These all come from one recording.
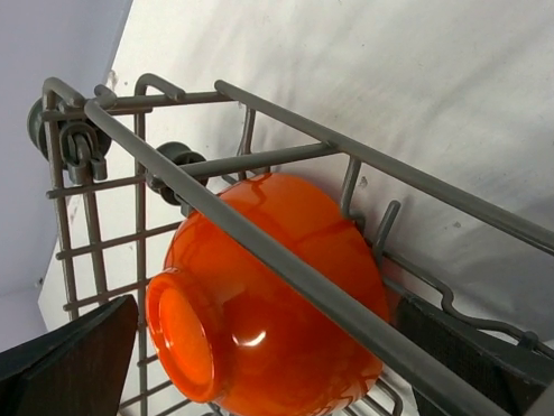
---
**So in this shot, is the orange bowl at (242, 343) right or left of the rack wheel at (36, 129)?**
right

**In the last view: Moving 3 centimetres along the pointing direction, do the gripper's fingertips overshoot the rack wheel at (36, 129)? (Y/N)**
N

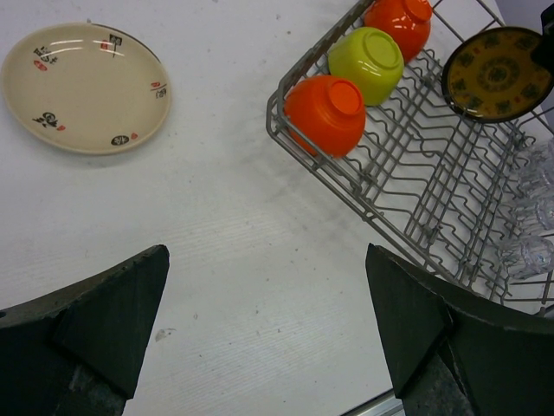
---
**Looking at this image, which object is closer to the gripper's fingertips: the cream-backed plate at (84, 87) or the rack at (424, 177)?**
the cream-backed plate

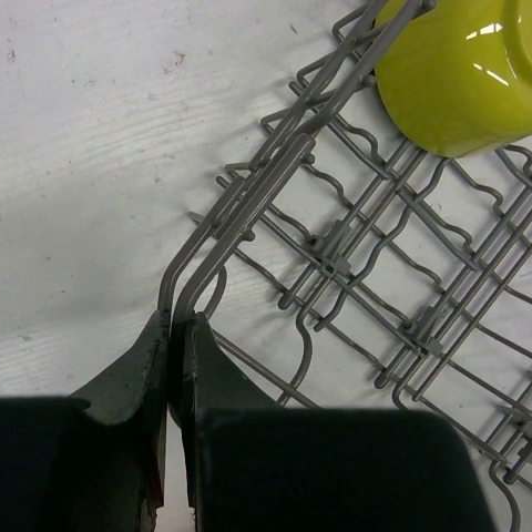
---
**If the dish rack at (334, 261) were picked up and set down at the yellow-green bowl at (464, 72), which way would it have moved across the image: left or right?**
right

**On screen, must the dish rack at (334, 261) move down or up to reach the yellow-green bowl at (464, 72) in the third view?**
up

